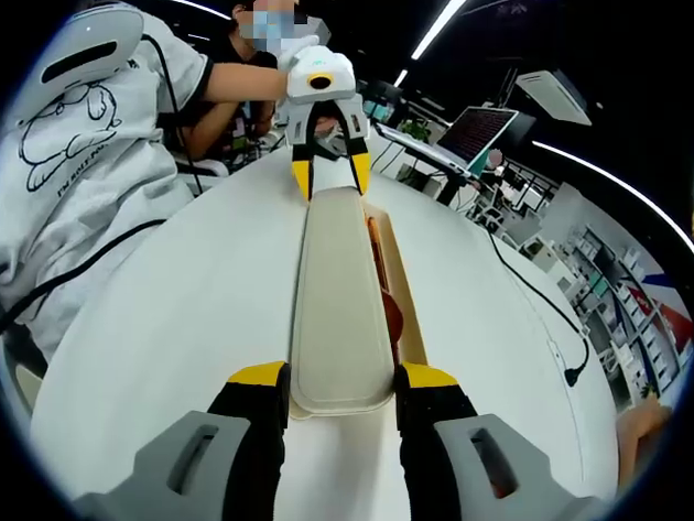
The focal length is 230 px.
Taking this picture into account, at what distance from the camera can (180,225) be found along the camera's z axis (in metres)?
0.17

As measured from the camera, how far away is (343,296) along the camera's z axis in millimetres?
149

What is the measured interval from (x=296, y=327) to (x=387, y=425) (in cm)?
8.5

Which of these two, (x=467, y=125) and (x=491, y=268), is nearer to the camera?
(x=491, y=268)

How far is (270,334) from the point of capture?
0.447ft

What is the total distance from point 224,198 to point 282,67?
0.561 feet

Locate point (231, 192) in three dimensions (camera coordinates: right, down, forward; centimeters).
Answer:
(-13.6, -8.1, 24.3)

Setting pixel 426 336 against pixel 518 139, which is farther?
pixel 518 139

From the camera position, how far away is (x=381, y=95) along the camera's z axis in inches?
131.08

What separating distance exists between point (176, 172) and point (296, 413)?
281mm

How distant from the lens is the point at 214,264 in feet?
0.51

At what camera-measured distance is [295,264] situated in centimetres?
19.5

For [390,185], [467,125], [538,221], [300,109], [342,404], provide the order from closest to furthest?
[342,404]
[300,109]
[390,185]
[467,125]
[538,221]

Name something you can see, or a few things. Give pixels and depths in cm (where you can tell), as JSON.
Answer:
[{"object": "brown wooden utensil", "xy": [390, 312]}, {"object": "tan case tray", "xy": [408, 300], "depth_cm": 17.8}, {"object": "white printed shirt", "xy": [95, 151]}, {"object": "laptop", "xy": [479, 134], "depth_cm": 52.0}, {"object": "black cable", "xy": [572, 376]}]

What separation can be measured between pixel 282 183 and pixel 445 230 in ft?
1.06

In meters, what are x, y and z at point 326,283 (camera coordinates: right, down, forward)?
(-0.014, 0.016, 0.160)

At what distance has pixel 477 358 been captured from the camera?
191mm

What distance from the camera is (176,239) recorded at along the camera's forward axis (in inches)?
6.13
